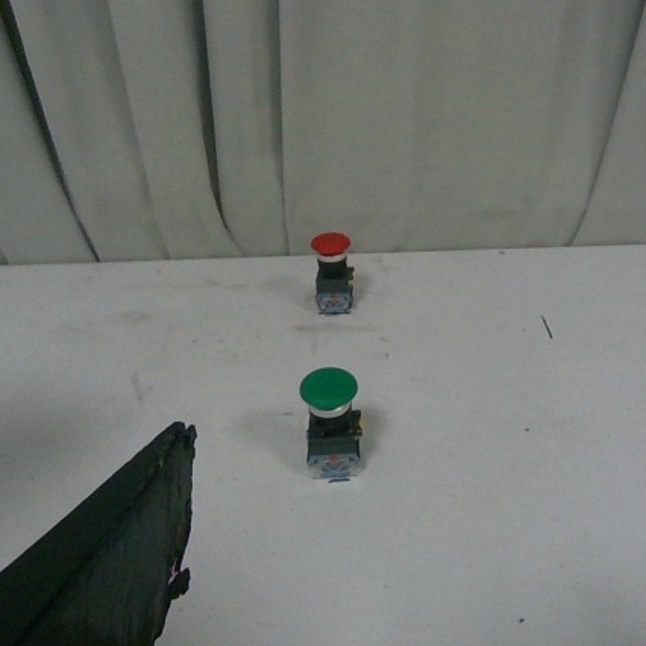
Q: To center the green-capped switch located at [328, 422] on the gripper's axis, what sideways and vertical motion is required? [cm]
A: Left by 3.4 cm; down by 19.8 cm.
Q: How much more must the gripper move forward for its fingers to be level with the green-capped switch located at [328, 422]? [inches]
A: 8.5 in.
